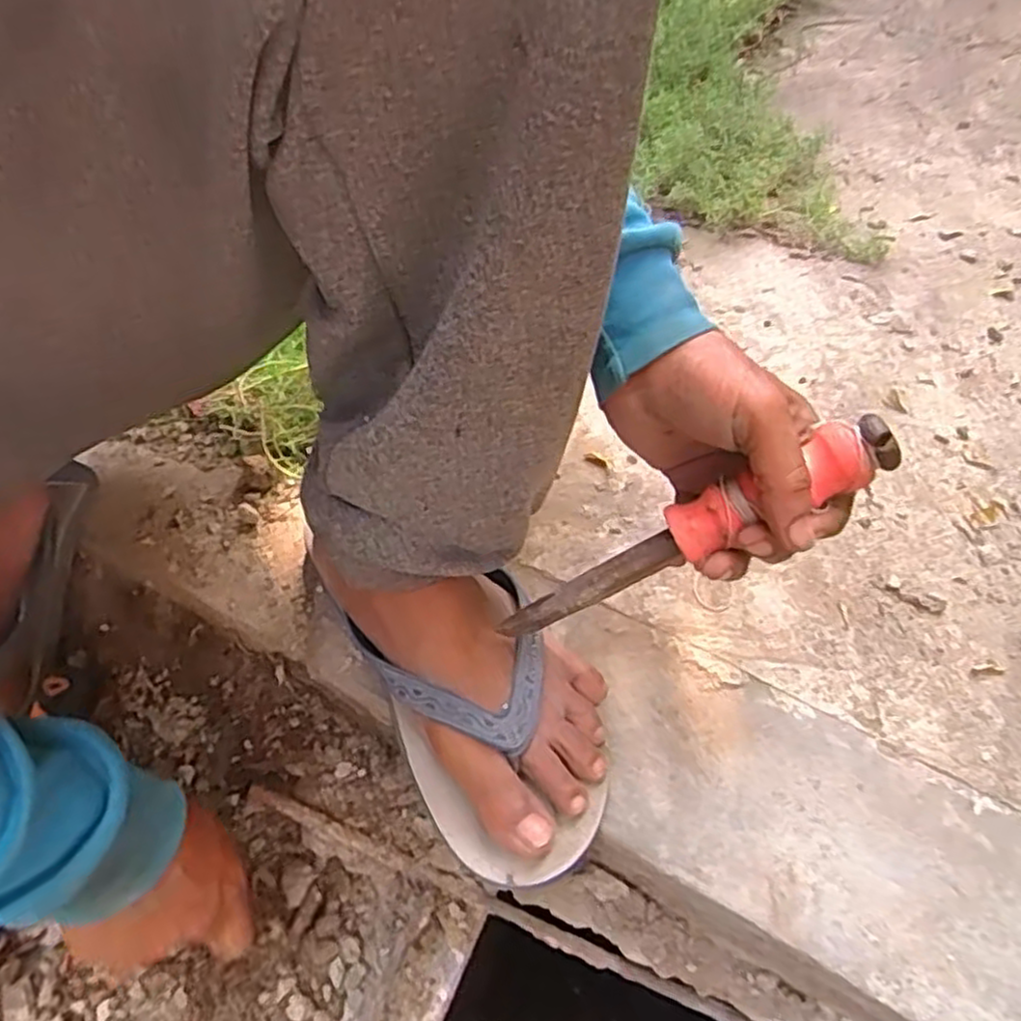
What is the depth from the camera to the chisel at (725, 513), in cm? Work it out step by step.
Opposite edges: (503, 623), (896, 436)
Actual span parallel to the image plane ≈ 20.8 cm
Span in the image = √((896 - 503)² + (623 - 436)²) = 435 px
Focal length ≈ 730 px
Depth = focal length × actual span / span in the image = 730 × 20.8 / 435 = 34.9 cm
